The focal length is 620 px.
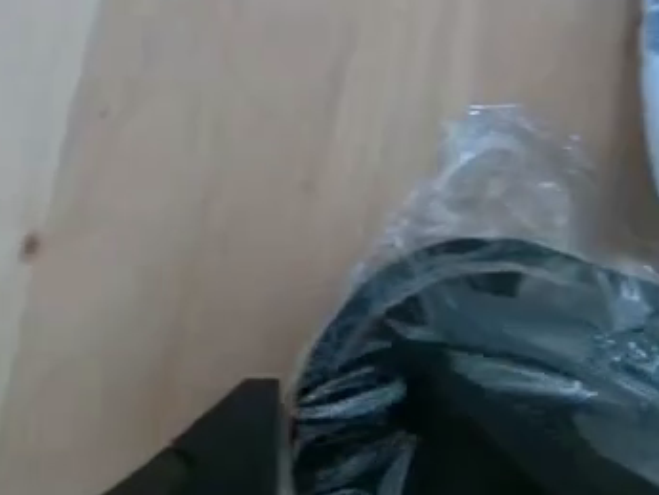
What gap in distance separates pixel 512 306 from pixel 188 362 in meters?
0.05

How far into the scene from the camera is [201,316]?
0.10 metres

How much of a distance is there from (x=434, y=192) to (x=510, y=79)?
0.074 feet

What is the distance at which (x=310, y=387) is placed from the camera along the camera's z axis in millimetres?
95

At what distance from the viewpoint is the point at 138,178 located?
94 mm

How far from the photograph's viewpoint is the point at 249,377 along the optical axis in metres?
0.10

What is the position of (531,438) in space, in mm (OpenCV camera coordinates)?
(25, 24, 77)

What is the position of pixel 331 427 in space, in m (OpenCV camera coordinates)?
(0.000, 0.028, 0.094)

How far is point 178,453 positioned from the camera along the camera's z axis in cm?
7.1

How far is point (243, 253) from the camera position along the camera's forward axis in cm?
9.7

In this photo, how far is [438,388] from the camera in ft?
0.31

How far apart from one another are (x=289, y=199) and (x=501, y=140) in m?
0.04

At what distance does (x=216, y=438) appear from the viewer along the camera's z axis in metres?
0.07

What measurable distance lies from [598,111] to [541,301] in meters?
0.03

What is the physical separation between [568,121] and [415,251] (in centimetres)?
3.4

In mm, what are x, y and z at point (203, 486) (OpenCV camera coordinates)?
(-13, 25, 63)

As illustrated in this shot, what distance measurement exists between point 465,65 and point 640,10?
1.25 inches

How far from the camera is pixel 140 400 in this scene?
0.10m
